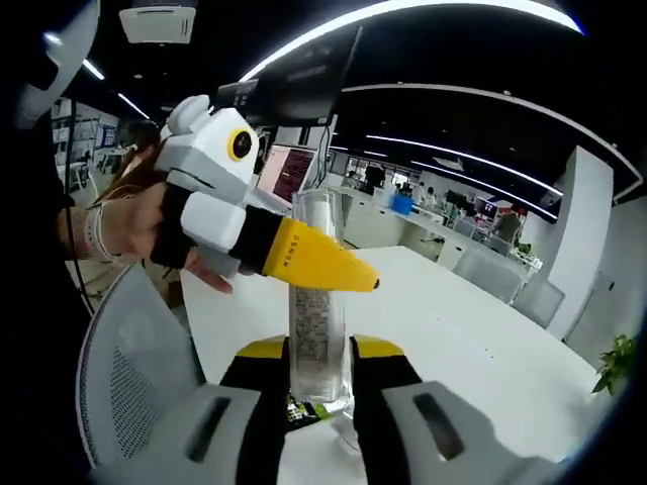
Input: How far is point <437, 316> from the bottle at <319, 303>?
Output: around 23.8 inches
Input: Which of the bottle at <319, 303> and the white table at <485, 303> is at the greater distance from the camera?
Output: the white table
Input: In this picture, how far from the camera is point <387, 241>?
Output: around 110.2 inches
